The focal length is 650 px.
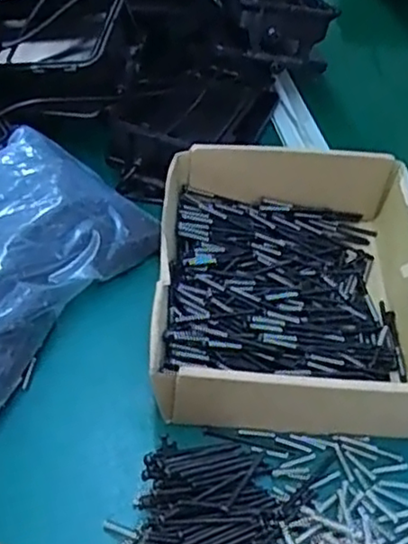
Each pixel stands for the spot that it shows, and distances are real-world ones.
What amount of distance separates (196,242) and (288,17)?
23.9 centimetres

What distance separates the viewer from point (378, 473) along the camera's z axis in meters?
0.428

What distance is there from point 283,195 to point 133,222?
13.1 cm

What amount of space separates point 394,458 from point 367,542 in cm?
6.1

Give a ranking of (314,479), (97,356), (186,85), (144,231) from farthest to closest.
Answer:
(186,85) → (144,231) → (97,356) → (314,479)

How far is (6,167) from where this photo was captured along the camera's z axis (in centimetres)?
48.9

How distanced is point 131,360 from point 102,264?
7.8 centimetres

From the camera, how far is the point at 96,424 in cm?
45.0

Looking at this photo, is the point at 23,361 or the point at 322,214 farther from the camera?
the point at 322,214

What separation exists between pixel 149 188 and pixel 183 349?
180 mm

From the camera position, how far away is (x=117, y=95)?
1.823 feet

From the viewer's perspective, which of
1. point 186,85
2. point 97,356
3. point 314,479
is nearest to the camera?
point 314,479

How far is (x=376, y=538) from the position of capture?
15.73 inches

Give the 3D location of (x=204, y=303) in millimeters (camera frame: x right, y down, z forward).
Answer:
(0, 22, 470)

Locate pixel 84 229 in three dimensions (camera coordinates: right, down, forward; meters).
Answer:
(-0.090, -0.032, 0.485)

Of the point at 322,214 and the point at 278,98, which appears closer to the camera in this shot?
the point at 322,214

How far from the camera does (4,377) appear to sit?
16.85 inches

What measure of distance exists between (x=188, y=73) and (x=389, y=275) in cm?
26.0

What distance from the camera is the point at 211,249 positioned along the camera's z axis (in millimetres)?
506

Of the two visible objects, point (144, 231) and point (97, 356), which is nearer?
point (97, 356)

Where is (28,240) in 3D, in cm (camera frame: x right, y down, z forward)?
(-12.7, -2.3, 46.4)

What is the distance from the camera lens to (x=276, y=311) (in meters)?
0.477

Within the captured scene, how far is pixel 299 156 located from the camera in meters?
0.521
